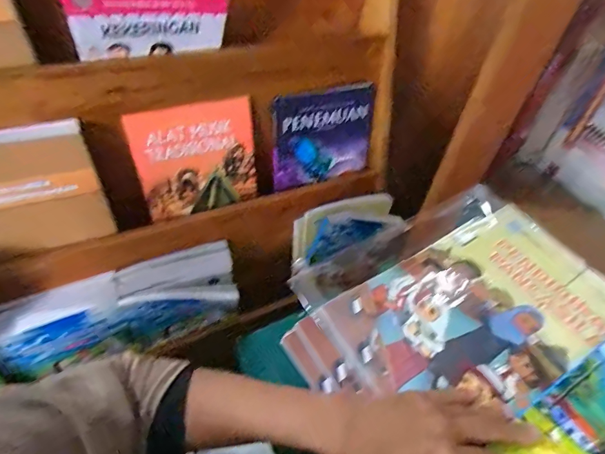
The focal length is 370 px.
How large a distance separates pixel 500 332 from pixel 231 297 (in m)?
0.488

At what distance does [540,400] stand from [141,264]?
649mm

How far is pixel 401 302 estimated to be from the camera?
36.2cm

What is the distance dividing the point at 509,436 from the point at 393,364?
96 mm

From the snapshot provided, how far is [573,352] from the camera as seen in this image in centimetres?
34.1

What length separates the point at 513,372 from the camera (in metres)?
0.323

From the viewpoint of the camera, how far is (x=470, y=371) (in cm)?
31.9

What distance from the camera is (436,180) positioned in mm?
704

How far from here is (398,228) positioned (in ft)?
2.652

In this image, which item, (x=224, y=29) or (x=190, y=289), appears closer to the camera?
(x=224, y=29)

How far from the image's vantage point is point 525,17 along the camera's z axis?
0.481 m

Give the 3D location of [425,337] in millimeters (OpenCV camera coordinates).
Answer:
(113, 102, 339)

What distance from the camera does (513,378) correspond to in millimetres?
319

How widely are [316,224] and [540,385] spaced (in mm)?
522

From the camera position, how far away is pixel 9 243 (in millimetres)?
585

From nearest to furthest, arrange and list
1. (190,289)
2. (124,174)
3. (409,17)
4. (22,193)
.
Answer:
(22,193), (124,174), (190,289), (409,17)

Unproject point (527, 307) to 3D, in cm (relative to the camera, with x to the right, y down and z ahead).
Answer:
(22.8, 8.1, 37.1)

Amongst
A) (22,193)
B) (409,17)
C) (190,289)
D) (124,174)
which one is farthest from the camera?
(409,17)

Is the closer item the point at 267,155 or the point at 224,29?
the point at 224,29

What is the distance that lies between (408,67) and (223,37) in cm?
57.8

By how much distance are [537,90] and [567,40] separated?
0.290 ft

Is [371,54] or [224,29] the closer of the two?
[224,29]

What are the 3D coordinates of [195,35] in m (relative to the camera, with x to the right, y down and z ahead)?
(-0.159, -0.287, 0.549)
